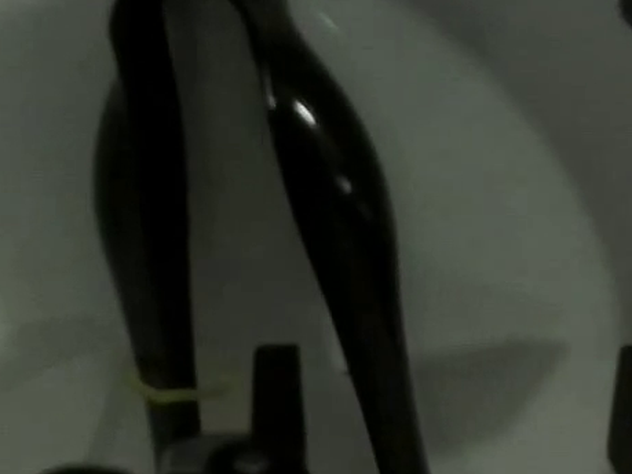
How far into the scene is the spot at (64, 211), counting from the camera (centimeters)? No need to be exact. 18 cm
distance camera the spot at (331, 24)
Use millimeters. 151 mm
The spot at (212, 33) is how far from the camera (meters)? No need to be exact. 0.15 m
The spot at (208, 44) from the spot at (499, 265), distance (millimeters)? 60 mm
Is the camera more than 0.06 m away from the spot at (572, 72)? Yes
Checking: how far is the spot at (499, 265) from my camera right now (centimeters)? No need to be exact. 17 cm
